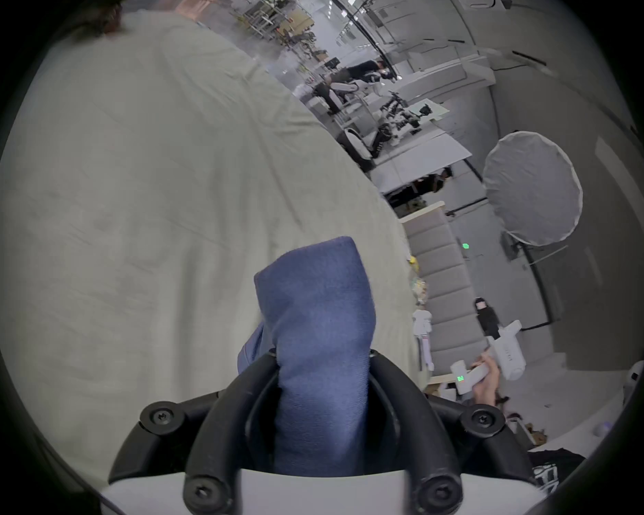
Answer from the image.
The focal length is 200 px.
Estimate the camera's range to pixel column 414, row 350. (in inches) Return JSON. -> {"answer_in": 29.3}
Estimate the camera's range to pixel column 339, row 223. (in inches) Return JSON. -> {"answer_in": 21.7}
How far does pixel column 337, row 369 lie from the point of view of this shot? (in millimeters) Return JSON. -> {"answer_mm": 70}
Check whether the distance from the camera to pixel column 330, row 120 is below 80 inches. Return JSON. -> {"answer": false}
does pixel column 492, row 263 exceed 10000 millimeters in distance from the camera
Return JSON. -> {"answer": false}
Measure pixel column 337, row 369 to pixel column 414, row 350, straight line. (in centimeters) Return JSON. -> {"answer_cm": 87.0}
